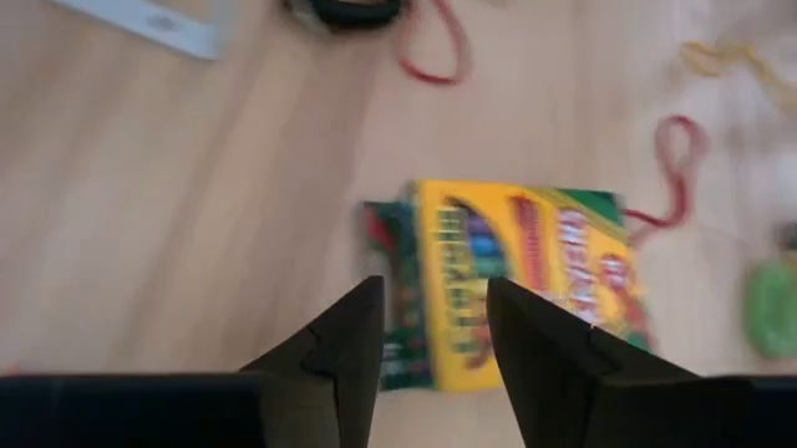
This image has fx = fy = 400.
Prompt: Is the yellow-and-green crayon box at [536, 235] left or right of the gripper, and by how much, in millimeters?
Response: 41 mm right

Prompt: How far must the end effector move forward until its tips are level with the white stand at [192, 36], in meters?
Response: Roughly 0.073 m

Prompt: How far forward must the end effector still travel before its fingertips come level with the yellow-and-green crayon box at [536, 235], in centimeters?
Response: Roughly 4.6 cm

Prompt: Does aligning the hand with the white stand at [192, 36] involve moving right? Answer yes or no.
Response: No

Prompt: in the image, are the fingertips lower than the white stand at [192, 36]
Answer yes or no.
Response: Yes

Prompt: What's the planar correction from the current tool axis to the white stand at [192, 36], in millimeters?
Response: 91 mm left / 72 mm up

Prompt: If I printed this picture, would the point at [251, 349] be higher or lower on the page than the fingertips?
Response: Lower

